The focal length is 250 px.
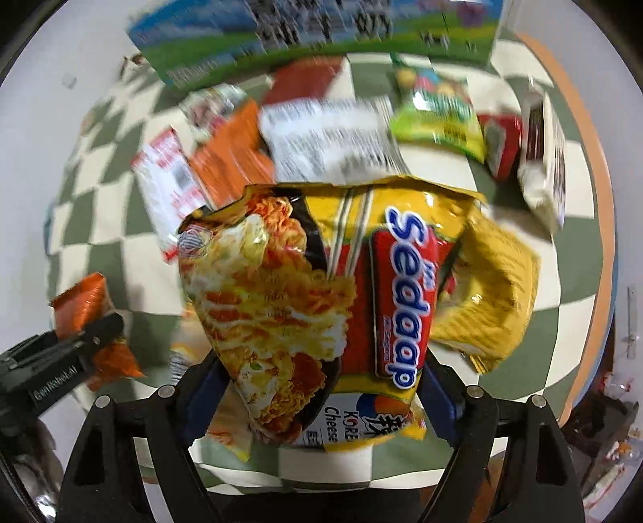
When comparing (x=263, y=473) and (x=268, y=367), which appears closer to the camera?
(x=268, y=367)

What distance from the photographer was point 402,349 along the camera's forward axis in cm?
7.2

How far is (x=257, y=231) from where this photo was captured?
65 mm

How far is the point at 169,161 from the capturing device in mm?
152

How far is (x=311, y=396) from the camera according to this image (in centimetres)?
8.1

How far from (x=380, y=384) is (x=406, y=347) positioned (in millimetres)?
17

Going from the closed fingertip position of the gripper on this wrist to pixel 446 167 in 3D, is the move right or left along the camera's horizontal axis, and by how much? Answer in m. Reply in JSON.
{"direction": "right", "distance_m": 0.088}

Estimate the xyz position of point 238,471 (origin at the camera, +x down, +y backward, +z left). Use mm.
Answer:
(149, -133, 61)

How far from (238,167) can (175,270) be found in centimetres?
8.1

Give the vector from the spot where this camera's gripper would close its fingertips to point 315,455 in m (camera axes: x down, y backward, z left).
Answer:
(0.084, -0.002, 0.004)

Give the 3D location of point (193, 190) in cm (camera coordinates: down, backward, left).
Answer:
(-5.5, -14.7, 8.6)

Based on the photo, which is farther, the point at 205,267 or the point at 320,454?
the point at 320,454

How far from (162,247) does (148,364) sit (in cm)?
8.7

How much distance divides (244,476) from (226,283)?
16.5 centimetres

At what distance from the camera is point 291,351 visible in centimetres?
7.5

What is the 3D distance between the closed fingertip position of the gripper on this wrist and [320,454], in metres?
0.083

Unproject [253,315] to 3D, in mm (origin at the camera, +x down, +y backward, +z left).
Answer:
(13, -72, 20)

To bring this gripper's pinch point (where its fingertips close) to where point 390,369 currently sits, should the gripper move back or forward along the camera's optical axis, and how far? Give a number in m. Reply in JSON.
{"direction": "back", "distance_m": 0.055}

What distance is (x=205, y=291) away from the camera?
70 mm

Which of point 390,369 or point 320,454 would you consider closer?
point 390,369

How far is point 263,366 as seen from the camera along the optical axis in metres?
0.078

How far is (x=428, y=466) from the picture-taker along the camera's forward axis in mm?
119

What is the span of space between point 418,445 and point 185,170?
0.247 meters

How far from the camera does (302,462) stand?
0.431 feet

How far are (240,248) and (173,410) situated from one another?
0.190ft
